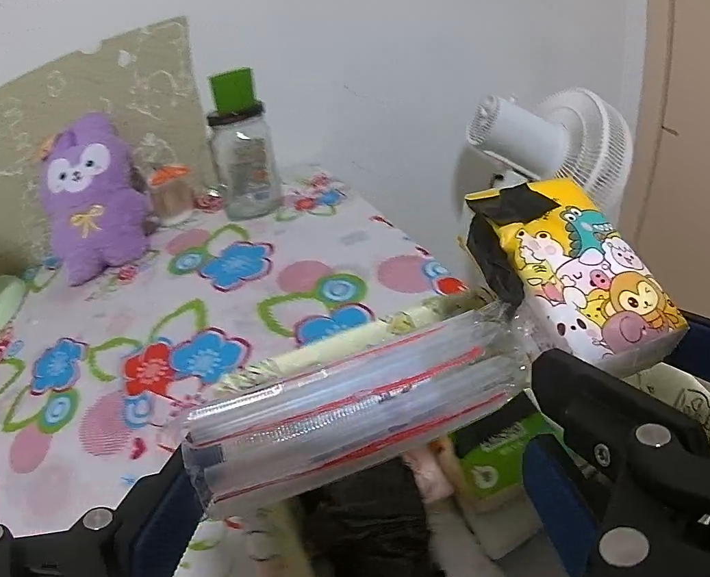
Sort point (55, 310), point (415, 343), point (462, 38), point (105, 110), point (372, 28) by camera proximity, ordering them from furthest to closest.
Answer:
point (462, 38), point (372, 28), point (105, 110), point (55, 310), point (415, 343)

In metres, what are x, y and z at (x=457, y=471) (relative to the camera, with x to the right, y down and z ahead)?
(0.047, 0.085, 0.178)

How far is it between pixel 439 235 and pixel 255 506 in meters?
0.801

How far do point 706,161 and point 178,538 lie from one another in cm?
114.7

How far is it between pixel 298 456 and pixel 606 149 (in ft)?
2.076

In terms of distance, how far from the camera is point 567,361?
3.62 inches

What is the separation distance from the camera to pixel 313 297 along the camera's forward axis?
14.81 inches

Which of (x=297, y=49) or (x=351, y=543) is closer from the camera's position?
(x=351, y=543)

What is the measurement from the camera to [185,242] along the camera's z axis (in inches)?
19.42

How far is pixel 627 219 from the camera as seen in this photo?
102.5cm

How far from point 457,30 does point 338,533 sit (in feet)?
2.492

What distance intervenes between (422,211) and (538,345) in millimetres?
720

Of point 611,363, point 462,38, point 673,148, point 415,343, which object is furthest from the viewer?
point 673,148

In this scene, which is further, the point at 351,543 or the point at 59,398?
the point at 59,398

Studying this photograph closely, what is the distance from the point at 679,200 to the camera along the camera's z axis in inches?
32.59

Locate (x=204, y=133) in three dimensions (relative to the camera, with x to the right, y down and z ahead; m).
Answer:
(-0.222, -0.231, 0.566)

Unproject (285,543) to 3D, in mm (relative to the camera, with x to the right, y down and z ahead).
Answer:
(-25, 89, 126)

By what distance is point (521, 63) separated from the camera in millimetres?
711

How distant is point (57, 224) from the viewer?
425 mm

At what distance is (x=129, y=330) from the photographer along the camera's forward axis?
14.46 inches

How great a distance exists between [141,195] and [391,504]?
484mm

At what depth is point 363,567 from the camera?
0.482 feet

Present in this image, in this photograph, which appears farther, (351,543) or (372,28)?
(372,28)
